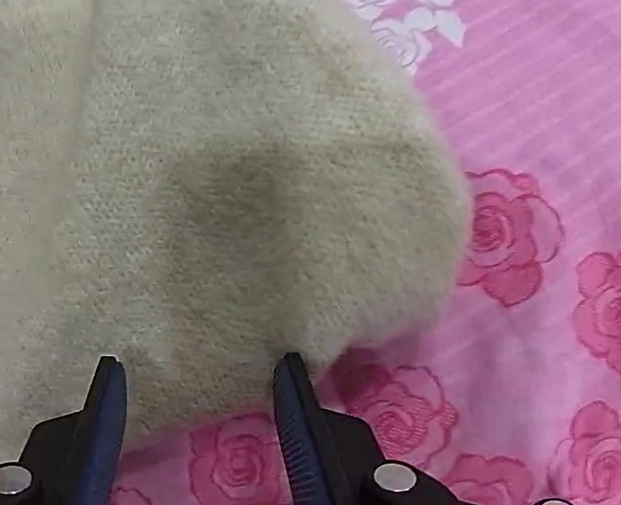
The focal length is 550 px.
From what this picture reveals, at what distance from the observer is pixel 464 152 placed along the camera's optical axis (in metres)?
0.143

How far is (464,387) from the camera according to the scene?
0.130 m

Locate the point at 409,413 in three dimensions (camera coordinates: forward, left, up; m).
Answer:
(0.131, -0.026, -0.039)

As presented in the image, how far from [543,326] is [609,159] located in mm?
49

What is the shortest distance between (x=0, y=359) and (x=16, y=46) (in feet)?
0.339

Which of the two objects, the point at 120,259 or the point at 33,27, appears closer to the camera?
the point at 120,259

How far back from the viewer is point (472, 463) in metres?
0.125

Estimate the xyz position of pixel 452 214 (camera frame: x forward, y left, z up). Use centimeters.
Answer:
(11.4, -3.0, 0.8)

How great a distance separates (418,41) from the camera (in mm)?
153

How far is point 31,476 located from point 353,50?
0.334 ft

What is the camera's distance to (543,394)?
0.126 m

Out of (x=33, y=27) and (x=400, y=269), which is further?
(x=33, y=27)

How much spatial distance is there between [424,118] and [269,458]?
90 millimetres

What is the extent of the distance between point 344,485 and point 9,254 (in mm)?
115

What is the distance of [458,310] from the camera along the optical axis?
13.5cm

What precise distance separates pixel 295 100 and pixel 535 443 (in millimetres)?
99

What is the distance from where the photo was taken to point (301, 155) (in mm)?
112

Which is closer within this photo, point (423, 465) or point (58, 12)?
point (423, 465)

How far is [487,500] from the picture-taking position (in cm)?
12.2

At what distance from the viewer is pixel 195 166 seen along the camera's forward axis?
117 millimetres

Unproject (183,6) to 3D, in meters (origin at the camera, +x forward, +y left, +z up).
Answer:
(0.120, 0.028, 0.059)
